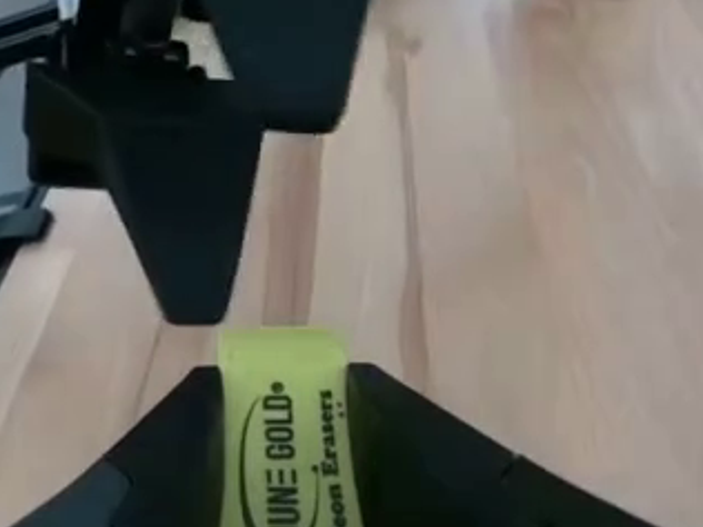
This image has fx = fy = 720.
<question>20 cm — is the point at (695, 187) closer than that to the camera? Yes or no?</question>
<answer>no</answer>
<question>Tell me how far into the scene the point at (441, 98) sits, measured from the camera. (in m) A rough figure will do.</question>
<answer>approximately 0.40 m</answer>
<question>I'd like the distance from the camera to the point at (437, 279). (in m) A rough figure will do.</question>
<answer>approximately 0.31 m</answer>
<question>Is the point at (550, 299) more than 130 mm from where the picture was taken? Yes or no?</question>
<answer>yes</answer>
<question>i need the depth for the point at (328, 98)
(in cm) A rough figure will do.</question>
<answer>approximately 9 cm</answer>
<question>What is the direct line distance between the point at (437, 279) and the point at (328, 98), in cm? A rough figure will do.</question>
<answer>approximately 22 cm</answer>
